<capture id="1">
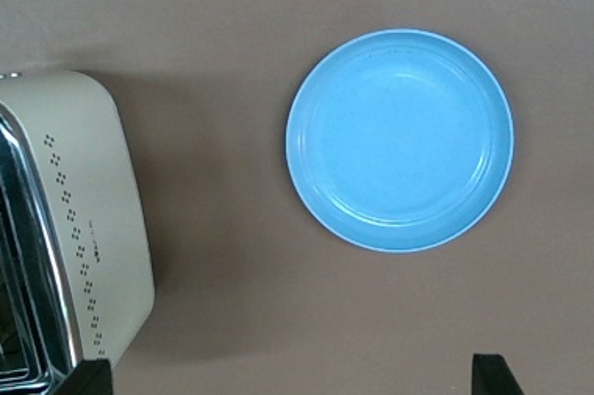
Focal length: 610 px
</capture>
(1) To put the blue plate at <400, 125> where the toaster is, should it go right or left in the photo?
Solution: left
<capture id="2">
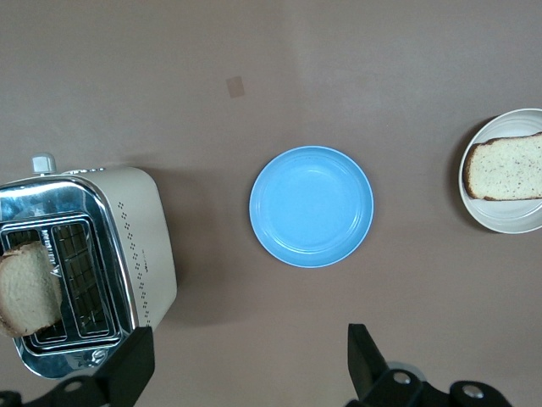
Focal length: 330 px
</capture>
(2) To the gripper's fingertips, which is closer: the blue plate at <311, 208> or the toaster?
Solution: the toaster
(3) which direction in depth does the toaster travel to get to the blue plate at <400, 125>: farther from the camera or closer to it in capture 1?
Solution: farther
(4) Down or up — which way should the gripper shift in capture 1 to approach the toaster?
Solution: up
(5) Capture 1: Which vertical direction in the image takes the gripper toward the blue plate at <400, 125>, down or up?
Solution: up
